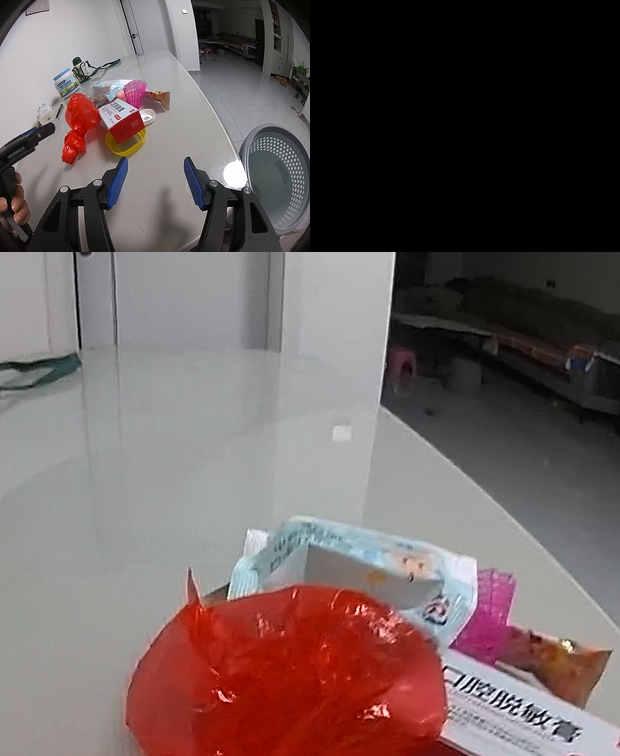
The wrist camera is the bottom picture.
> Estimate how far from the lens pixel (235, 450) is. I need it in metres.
About 0.580 m.
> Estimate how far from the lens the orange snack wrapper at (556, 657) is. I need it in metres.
About 0.284 m.
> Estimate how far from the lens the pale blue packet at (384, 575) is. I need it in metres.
About 0.237 m.
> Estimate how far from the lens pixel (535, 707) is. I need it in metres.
About 0.211 m.
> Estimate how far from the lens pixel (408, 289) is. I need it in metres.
About 6.756 m.
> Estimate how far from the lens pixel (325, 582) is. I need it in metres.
About 0.240 m.
